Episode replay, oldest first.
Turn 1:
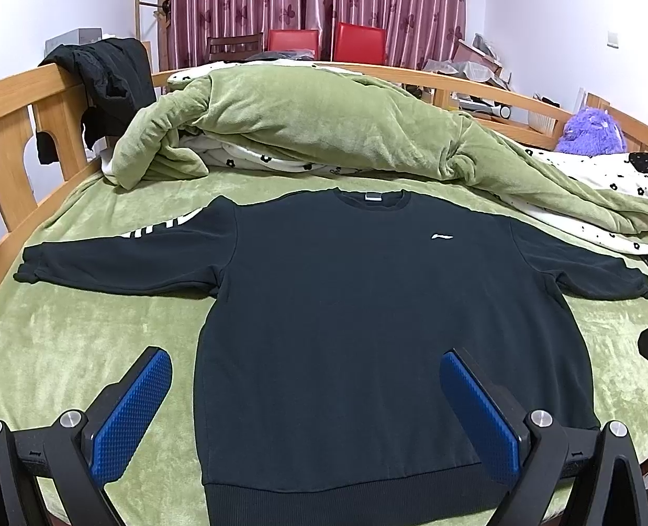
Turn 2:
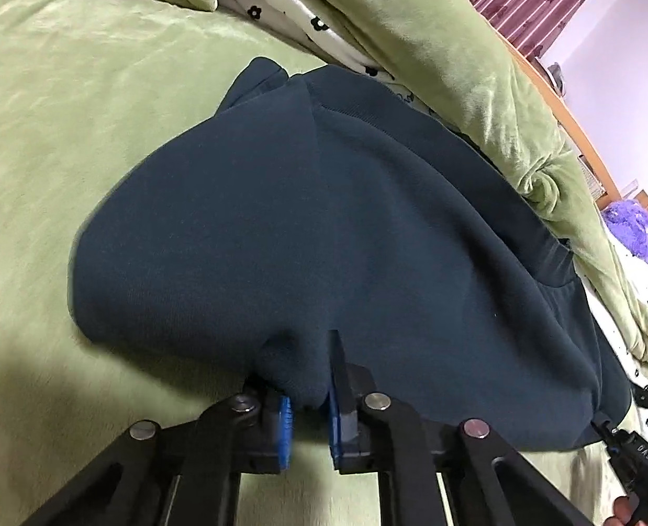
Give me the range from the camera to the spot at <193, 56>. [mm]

Approximately 247mm.

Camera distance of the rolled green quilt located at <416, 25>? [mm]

331mm or so.

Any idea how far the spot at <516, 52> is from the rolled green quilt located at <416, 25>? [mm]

roughly 602mm

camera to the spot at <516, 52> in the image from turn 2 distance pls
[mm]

It's 648mm away.

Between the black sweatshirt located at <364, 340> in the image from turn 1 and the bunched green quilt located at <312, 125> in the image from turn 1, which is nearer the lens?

That would be the black sweatshirt.

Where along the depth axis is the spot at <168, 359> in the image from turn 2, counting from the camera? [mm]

Approximately 115mm.

